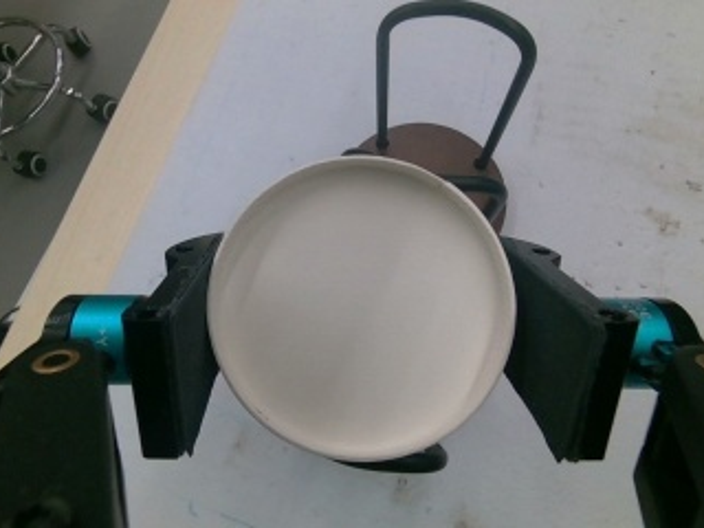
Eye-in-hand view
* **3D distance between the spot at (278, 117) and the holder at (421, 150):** 10.7cm
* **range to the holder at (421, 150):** 31.5cm
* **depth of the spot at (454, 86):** 33.9cm
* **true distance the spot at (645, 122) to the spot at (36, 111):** 113.2cm
